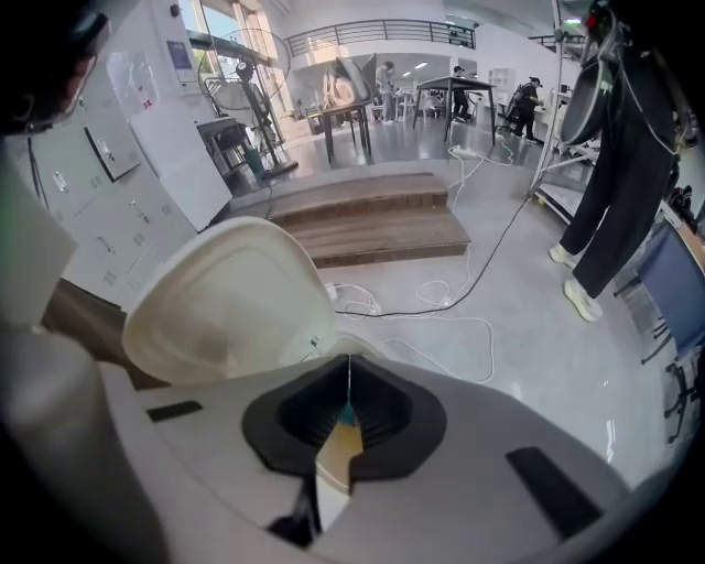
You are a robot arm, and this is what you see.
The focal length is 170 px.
Farther one, point (502, 284) or point (327, 152)?
=> It would be point (327, 152).
Is it point (465, 292) or point (308, 182) that's farther from the camera?
=> Point (308, 182) is farther.
What's the depth to point (386, 223)?
=> 0.937 m or so.
Please estimate how far point (465, 292) lies from point (311, 219).
=> 1.001 m or so.
